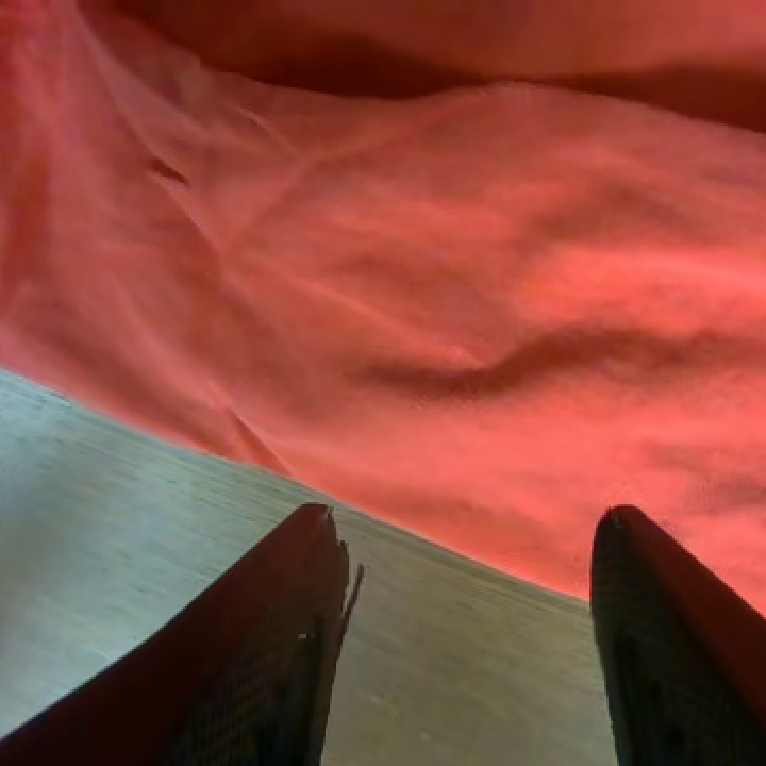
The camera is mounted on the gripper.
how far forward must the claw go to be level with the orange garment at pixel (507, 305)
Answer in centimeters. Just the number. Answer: 8.3
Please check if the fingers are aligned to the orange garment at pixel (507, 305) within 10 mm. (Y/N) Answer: N
